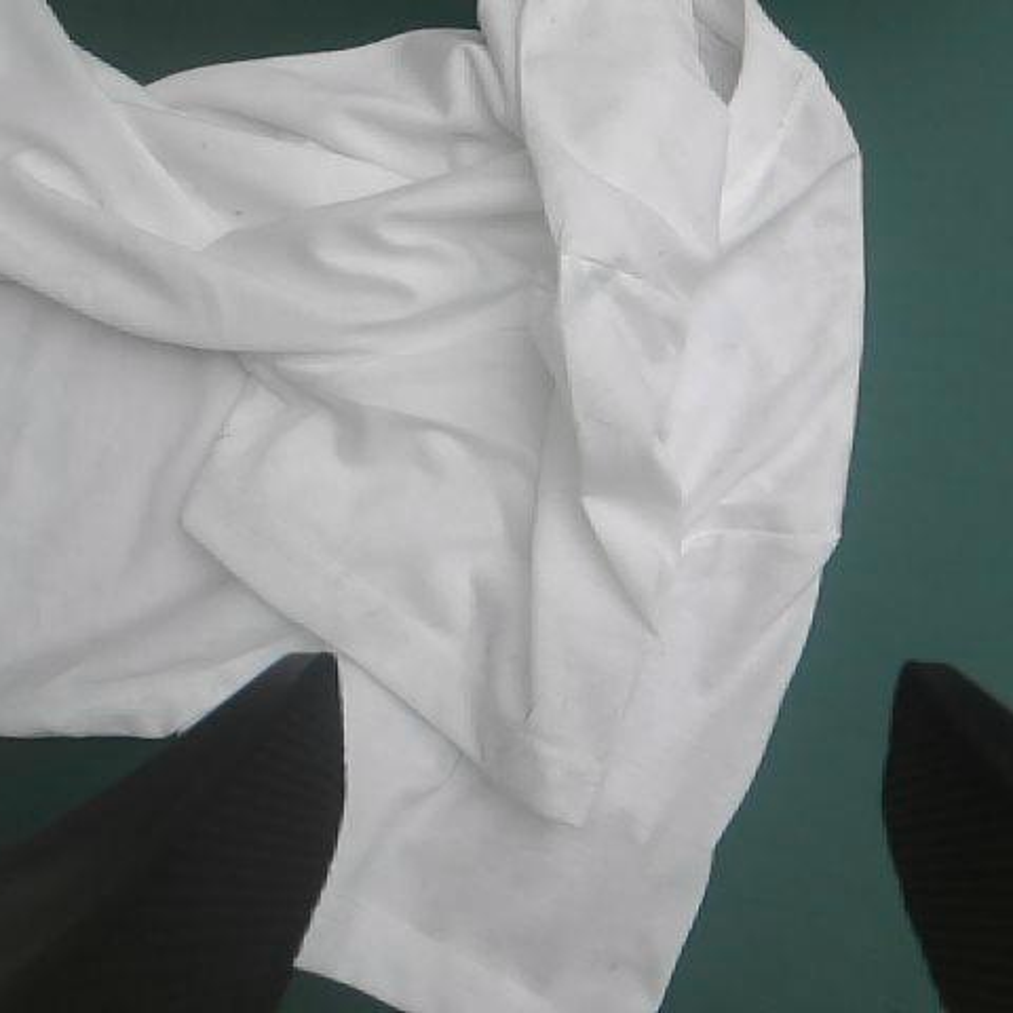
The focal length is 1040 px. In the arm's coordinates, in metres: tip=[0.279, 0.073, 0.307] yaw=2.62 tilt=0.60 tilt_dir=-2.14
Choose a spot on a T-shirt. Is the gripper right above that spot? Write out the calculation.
T-shirt: at (566, 463)
Spot straight below the gripper: (582, 717)
Gap right in the picture ≈ -0.008 m
Gap up in the picture ≈ 0.084 m
Picture right, in the arm's axes = (cos(yaw), sin(yaw)) = (cos(2.62), sin(2.62)) = (-0.867, 0.498)
Picture up, in the arm's axes = (-sin(yaw), cos(yaw)) = (-0.498, -0.867)
Move = gap right × picture right + gap up × picture up = -0.008 × (-0.867, 0.498) + 0.084 × (-0.498, -0.867) = (-0.035, -0.077) m
Target = tip + move = (0.279, 0.073) + (-0.035, -0.077) = (0.244, -0.004) m
Length of the move = √((-0.035)² + (-0.077)²) = 0.085 m
Lined up (within 0.02 m)? 0.085 ≥ 0.02, so no
